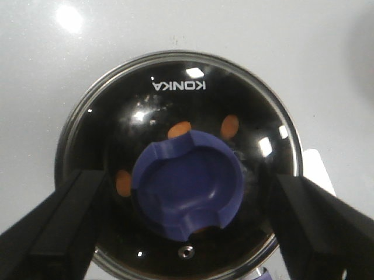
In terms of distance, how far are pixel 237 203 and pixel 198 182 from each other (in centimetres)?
2.3

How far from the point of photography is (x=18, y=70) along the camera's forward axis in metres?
0.29

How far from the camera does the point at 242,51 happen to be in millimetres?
296

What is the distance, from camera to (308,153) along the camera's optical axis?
0.30 meters

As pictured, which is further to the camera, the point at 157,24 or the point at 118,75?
the point at 157,24

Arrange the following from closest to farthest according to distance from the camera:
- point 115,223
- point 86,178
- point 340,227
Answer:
point 340,227 → point 86,178 → point 115,223

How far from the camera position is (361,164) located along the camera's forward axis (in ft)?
0.99

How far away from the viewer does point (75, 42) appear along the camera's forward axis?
0.29 metres

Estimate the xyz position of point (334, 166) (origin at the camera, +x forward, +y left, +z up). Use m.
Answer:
(0.300, -0.152, -0.041)

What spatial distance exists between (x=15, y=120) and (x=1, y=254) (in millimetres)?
256

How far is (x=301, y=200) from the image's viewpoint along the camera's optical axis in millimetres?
92

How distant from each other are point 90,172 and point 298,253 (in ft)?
0.24

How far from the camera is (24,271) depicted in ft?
0.22

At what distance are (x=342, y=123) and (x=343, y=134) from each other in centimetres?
1.2

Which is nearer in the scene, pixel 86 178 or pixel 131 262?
pixel 86 178

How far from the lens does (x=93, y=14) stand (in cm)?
28.9

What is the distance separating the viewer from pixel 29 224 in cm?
7.7

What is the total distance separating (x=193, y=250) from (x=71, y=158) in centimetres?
10.5

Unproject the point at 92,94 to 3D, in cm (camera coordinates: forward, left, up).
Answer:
(19.9, 6.6, 2.2)

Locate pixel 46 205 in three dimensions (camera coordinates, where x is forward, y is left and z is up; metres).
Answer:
(0.085, 0.041, -0.023)

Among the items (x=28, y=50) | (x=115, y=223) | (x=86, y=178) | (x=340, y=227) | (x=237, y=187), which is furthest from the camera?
(x=28, y=50)

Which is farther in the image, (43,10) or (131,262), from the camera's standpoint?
(43,10)
